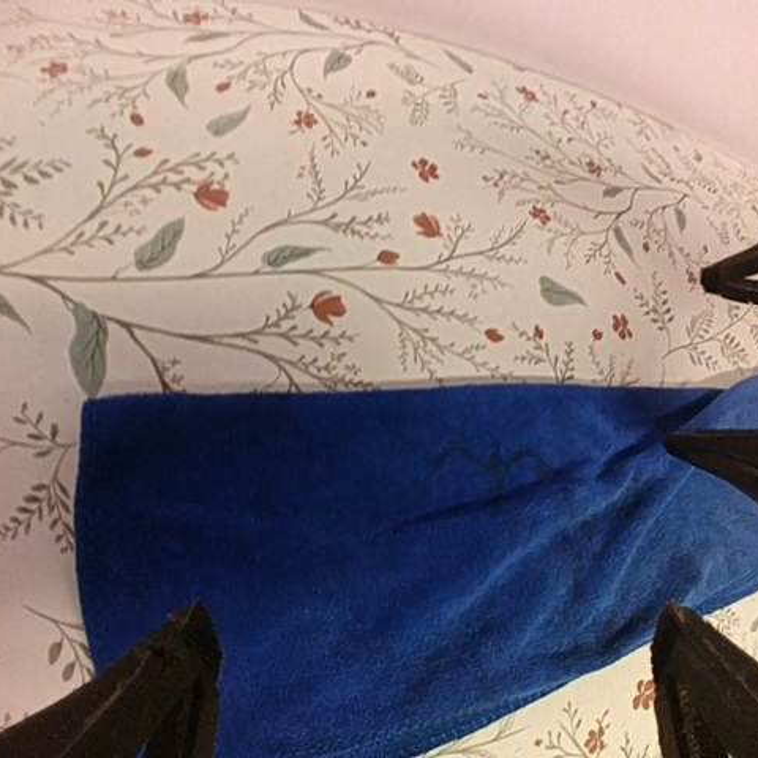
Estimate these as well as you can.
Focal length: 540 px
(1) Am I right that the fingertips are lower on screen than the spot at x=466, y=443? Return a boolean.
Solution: True
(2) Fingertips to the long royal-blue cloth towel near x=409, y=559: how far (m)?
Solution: 0.097
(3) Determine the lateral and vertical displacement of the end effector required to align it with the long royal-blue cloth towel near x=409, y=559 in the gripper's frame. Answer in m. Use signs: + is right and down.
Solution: (-0.010, 0.056)
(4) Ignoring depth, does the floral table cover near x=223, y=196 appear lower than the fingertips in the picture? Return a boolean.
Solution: False
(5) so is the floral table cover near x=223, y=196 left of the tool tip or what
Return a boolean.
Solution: True
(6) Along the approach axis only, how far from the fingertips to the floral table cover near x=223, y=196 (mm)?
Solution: 168
